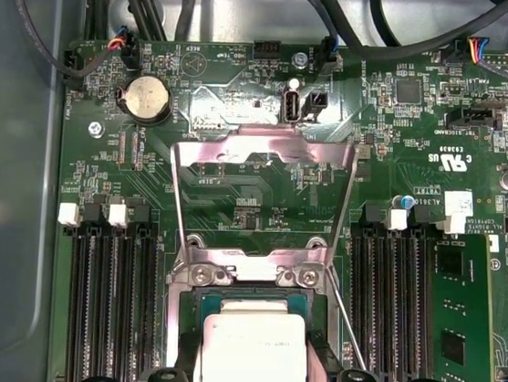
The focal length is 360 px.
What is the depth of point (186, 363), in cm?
12.1
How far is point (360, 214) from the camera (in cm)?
16.4
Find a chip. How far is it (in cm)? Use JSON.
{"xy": [408, 87], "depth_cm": 17.1}
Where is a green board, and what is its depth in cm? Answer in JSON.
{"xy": [259, 206], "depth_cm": 16.5}
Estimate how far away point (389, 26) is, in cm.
18.7
